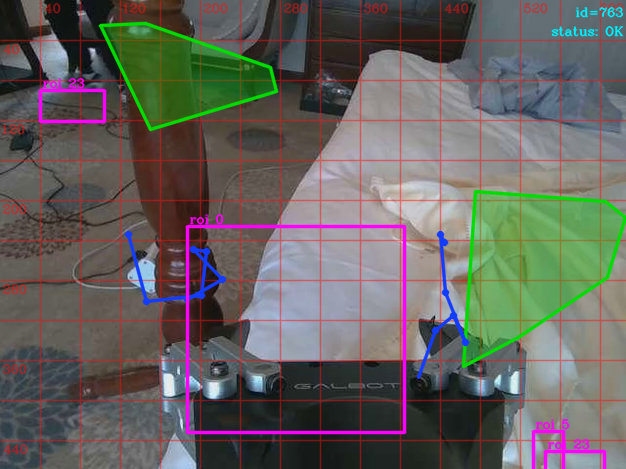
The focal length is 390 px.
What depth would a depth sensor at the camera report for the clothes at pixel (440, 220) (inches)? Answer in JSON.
{"estimate_in": 18.4}
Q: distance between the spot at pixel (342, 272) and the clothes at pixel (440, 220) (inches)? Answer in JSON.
{"estimate_in": 5.8}
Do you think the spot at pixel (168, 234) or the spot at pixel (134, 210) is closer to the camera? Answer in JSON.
{"estimate": "spot at pixel (168, 234)"}
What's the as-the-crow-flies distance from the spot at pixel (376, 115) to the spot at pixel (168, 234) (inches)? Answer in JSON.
{"estimate_in": 21.2}
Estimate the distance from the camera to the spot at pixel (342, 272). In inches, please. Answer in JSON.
{"estimate_in": 16.2}
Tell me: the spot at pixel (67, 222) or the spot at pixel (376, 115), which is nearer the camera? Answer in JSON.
{"estimate": "spot at pixel (376, 115)"}
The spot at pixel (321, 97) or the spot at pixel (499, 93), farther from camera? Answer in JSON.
{"estimate": "spot at pixel (321, 97)"}
